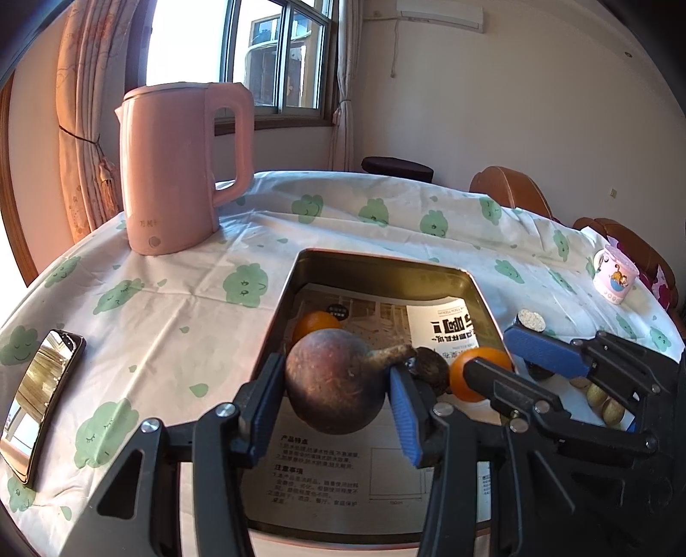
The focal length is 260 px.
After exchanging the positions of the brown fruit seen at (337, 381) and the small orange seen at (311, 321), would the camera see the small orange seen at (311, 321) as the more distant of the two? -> No
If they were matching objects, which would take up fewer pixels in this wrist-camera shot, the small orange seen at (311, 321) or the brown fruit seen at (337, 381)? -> The small orange
